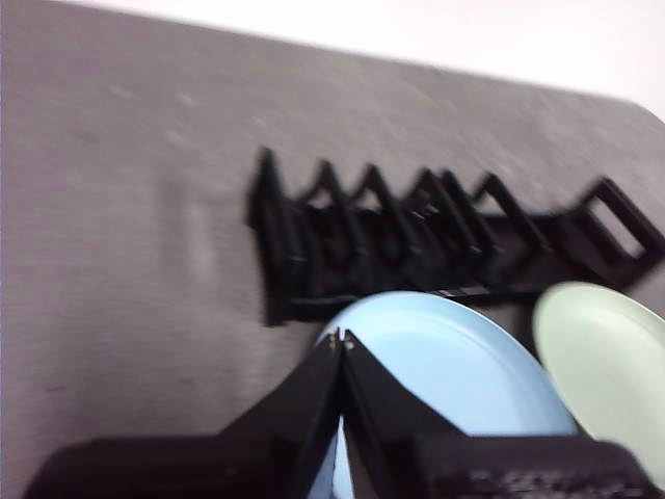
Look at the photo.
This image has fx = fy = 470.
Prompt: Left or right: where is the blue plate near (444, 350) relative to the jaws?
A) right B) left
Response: A) right

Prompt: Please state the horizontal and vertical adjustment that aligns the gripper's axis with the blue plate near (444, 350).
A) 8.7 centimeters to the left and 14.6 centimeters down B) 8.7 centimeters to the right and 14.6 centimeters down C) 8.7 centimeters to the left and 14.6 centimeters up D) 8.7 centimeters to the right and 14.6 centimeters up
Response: B) 8.7 centimeters to the right and 14.6 centimeters down

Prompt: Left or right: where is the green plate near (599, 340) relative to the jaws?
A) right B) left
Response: A) right

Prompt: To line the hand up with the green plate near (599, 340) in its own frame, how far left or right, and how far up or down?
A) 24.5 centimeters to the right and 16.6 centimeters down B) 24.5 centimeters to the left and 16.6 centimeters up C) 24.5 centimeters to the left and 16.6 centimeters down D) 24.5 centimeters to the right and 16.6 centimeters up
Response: A) 24.5 centimeters to the right and 16.6 centimeters down

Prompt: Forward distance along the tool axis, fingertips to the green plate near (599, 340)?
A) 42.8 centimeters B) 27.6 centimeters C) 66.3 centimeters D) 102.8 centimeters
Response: B) 27.6 centimeters

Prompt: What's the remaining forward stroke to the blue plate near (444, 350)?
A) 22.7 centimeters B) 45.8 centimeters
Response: A) 22.7 centimeters

